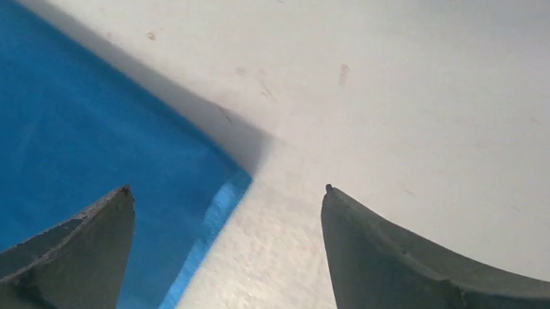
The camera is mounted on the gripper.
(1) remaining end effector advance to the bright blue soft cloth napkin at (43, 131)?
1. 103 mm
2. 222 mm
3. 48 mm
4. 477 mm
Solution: 1. 103 mm
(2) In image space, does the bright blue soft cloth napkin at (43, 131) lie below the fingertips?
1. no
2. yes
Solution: 1. no
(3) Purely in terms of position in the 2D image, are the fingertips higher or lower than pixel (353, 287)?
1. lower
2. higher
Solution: 2. higher
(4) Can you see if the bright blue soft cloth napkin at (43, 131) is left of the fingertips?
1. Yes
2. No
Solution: 1. Yes
